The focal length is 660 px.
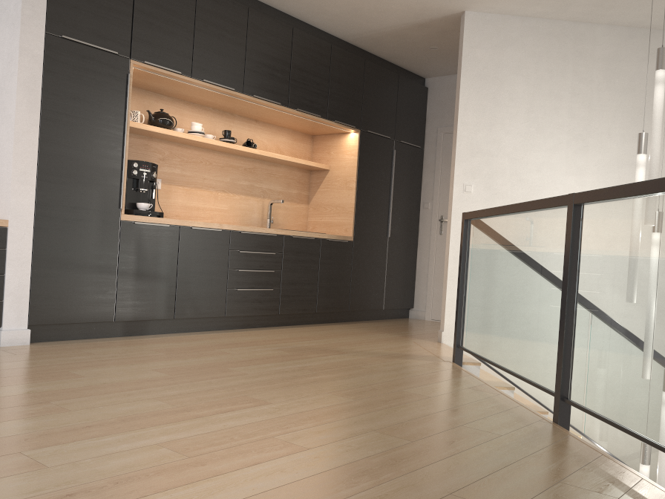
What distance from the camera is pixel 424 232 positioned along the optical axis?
737 centimetres

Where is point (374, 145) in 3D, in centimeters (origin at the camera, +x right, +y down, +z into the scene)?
(42, -104, 668)

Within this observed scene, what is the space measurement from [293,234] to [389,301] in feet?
5.56

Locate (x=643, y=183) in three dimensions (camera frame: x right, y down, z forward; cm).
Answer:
(109, -23, 235)

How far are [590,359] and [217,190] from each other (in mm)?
3928

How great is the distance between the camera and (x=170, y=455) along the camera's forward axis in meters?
2.08

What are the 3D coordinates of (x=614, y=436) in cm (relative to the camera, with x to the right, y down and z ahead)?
(192, 128, 452)

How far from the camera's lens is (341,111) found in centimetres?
624

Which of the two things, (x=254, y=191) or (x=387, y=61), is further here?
(x=387, y=61)

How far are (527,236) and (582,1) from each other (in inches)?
104

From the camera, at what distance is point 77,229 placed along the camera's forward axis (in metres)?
4.19

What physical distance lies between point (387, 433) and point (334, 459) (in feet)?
1.37

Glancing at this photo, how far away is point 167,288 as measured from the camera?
4.76m

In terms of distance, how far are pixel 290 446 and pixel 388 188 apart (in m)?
4.88

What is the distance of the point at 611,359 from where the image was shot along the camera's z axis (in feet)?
8.23

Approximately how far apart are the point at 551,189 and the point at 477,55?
1.25 meters

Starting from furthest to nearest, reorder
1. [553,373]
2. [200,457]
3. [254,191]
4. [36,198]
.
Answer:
[254,191]
[36,198]
[553,373]
[200,457]

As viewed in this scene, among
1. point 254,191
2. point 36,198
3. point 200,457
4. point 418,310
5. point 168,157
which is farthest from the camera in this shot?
point 418,310

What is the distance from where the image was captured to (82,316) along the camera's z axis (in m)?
4.24

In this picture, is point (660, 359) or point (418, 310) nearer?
point (660, 359)

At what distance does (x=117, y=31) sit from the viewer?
14.3ft

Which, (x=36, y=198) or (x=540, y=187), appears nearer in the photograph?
(x=36, y=198)

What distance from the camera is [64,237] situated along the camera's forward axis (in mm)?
4125
